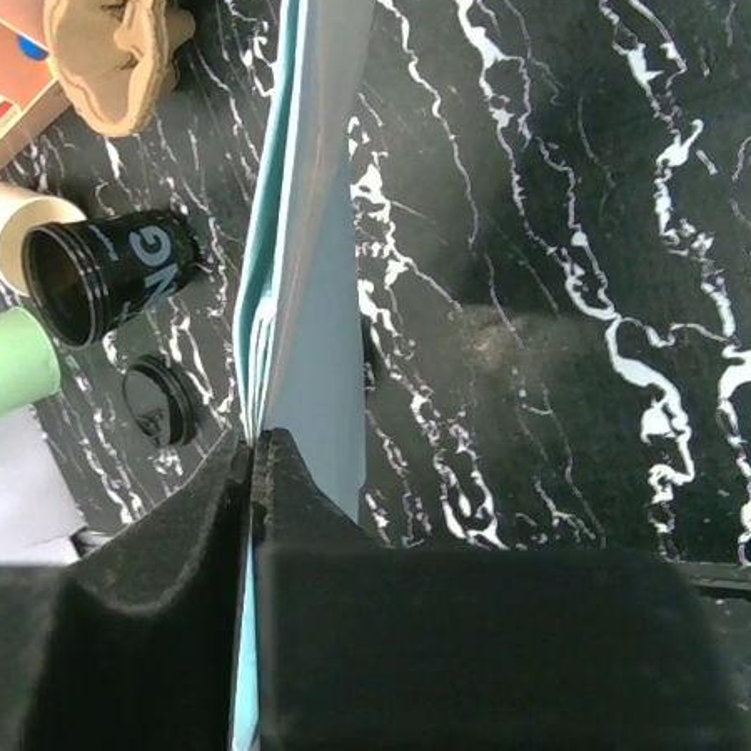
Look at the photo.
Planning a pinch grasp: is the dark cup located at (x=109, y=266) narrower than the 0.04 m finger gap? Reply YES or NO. NO
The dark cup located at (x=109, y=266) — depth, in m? 0.476
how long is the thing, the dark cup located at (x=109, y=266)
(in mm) 123
